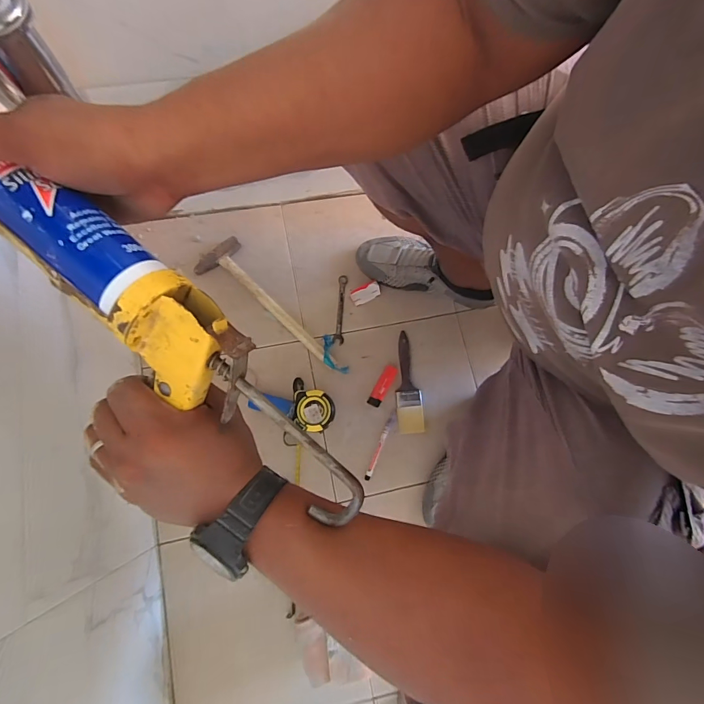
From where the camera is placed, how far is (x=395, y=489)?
0.712 m

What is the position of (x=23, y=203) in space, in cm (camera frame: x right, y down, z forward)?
(-18.7, -8.4, 22.4)

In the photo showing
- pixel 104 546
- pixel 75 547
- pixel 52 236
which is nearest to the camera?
pixel 52 236

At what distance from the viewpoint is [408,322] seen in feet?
2.537

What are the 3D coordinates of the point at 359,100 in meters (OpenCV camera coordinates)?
(0.005, -0.164, 0.257)

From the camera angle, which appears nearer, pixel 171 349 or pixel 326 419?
pixel 171 349

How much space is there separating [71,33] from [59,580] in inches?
23.10

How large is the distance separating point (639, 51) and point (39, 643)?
24.57 inches

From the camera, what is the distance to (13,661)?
0.342 meters

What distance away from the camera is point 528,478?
1.068 ft

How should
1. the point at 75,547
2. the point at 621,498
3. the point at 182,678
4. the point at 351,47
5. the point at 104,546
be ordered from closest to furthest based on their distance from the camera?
the point at 351,47 < the point at 621,498 < the point at 75,547 < the point at 104,546 < the point at 182,678

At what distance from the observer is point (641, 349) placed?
23.5 cm

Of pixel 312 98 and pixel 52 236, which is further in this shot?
pixel 312 98

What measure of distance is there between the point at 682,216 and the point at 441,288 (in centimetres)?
51.5

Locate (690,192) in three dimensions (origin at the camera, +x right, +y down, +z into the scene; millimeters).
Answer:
(163, -77, 190)

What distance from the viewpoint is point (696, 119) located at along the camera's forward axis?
175mm

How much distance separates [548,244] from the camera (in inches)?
11.36

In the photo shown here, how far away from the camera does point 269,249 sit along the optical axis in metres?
0.778

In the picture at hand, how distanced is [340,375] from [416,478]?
9.28 inches

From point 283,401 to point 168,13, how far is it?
0.536 metres

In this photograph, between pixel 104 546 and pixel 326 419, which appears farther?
pixel 326 419

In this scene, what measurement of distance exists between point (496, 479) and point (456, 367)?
435mm

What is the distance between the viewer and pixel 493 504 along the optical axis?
0.328 meters
